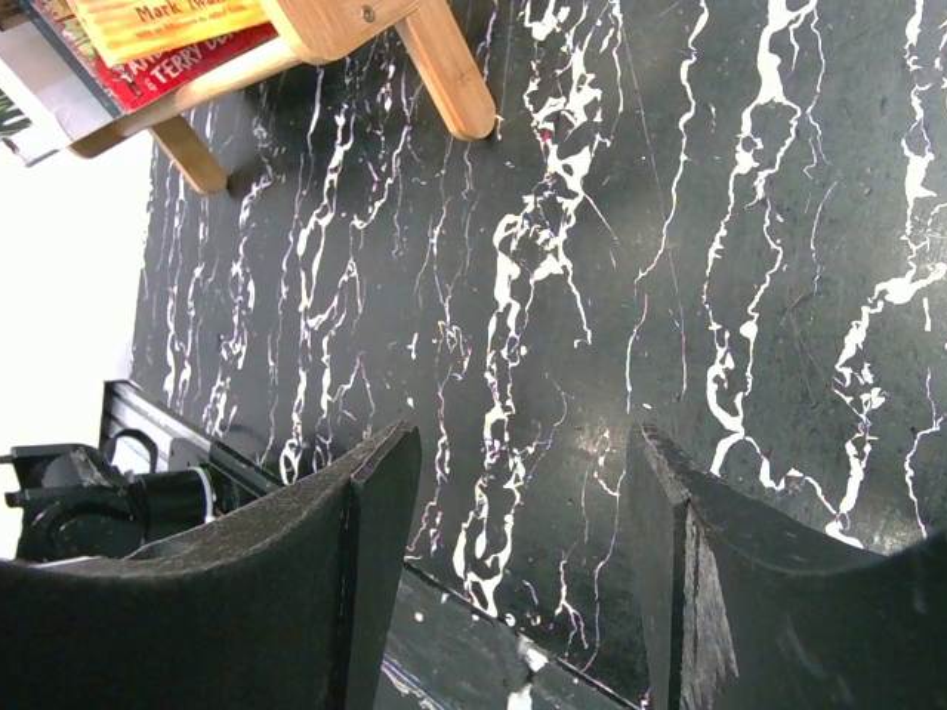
> Left or right of the gripper: the orange book near x=133, y=28?
left
> How far is the fingertip position from the red book near x=133, y=82? (Unit: centimetres)
41.1
